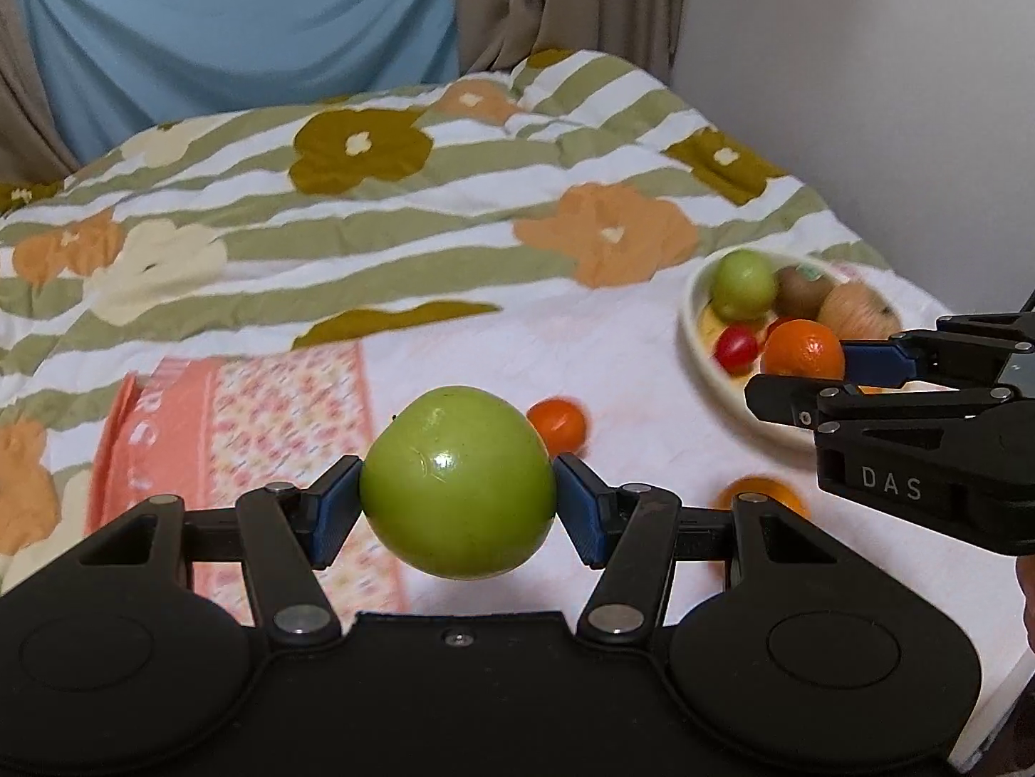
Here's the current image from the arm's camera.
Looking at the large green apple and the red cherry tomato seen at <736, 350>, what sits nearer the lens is the large green apple.
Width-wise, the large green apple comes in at 2.0 inches.
